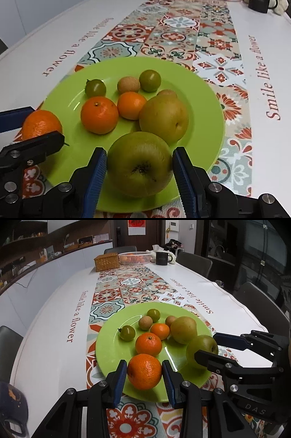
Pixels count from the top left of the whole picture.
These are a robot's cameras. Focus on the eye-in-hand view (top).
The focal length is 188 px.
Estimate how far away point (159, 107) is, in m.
0.166
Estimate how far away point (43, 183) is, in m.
0.165
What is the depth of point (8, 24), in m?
0.792
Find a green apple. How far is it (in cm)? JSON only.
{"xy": [140, 164], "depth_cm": 10.9}
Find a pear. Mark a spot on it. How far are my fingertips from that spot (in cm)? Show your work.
Where the fingertips would meet: pixel (141, 153), depth ≈ 12.9 cm
Pear: pixel (164, 119), depth ≈ 16.2 cm
Forward = object depth - fingertip depth = 16.2 - 12.9 = 3.3 cm
Right of the fingertips ≈ 2.0 cm
Down from the fingertips ≈ -2.1 cm
Distance = sqrt(forward^2 + right^2 + down^2) = sqrt(3.3^2 + 2.0^2 + (-2.1)^2) = 4.4 cm
